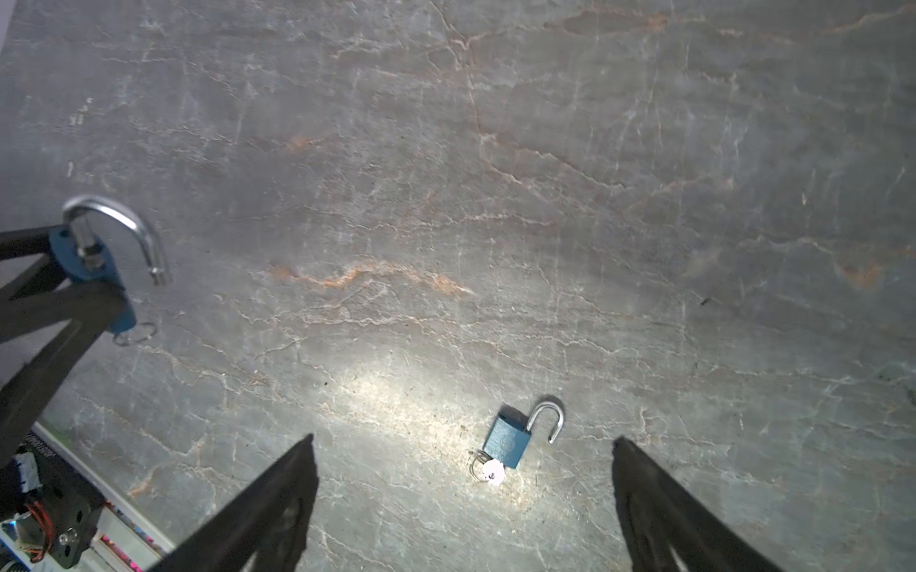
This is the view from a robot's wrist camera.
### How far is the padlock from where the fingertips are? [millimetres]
128 mm

